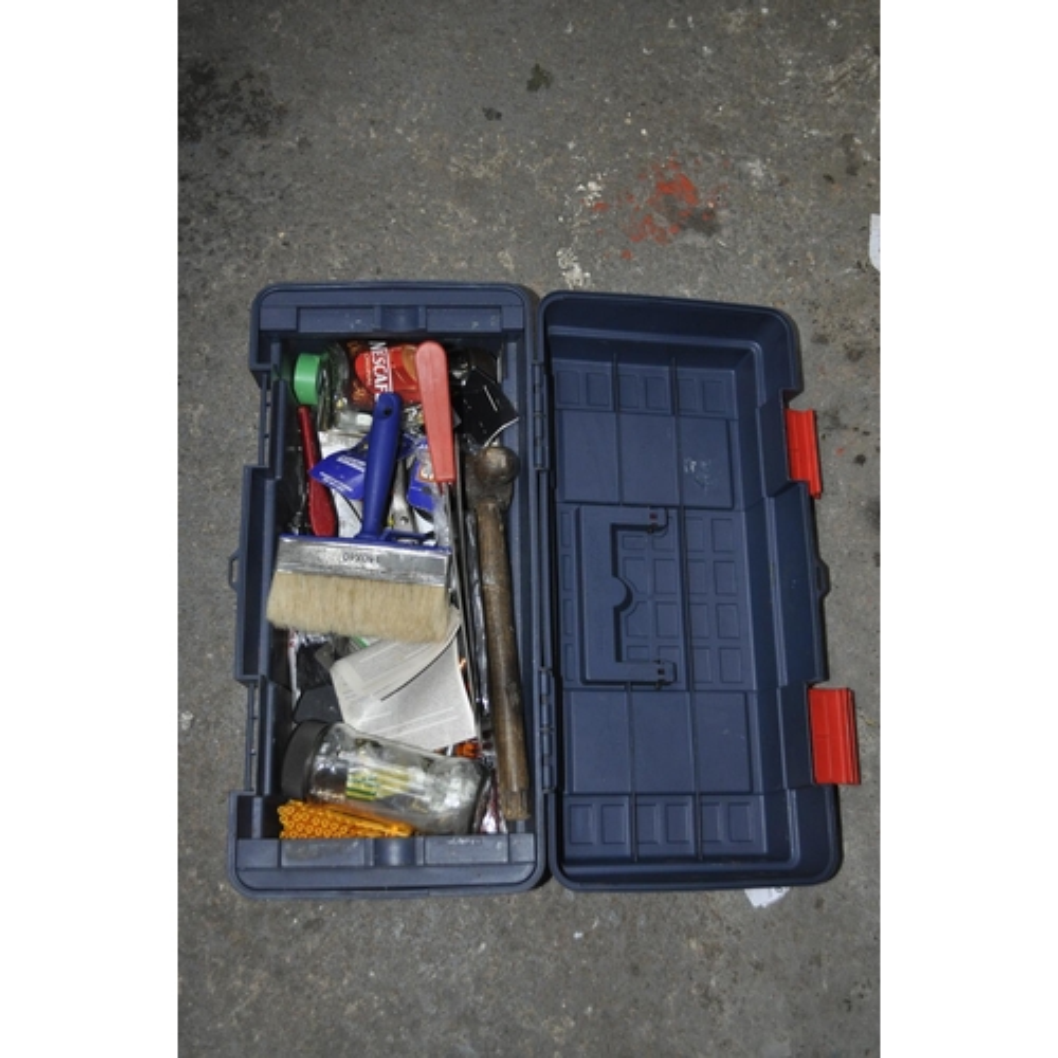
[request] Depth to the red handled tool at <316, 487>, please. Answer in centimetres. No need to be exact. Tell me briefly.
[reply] Looks like 111 cm.
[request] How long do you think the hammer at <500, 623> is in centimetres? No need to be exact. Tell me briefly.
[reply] Probably 30 cm.
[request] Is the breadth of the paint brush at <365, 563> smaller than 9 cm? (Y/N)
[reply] N
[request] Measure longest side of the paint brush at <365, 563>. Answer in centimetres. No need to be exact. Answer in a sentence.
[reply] That's around 19 cm.
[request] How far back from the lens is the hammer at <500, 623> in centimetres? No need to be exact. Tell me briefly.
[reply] 107 cm or so.
